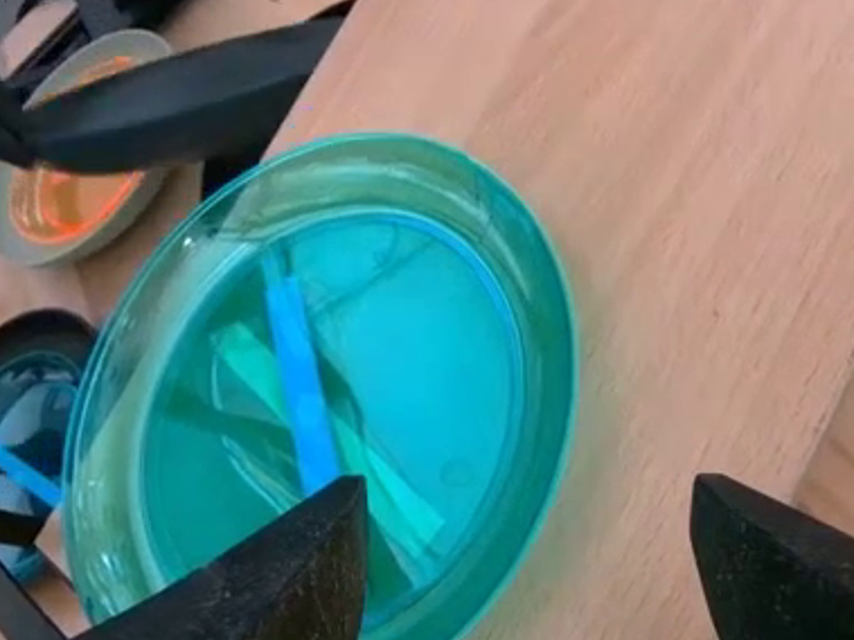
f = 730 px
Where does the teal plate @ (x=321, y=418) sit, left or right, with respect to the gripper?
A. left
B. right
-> A
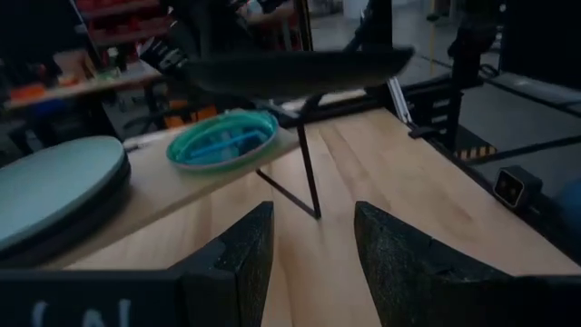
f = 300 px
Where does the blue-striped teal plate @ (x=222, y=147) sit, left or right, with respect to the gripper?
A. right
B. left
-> B
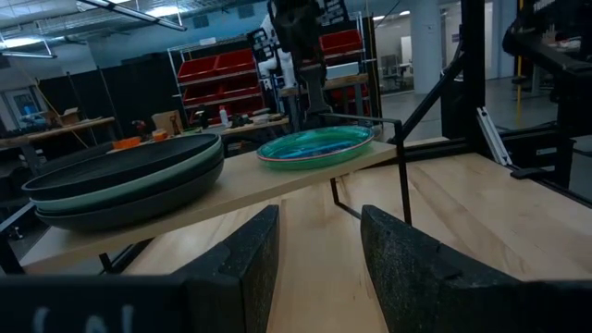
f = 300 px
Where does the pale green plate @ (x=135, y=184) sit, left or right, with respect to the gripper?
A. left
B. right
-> A
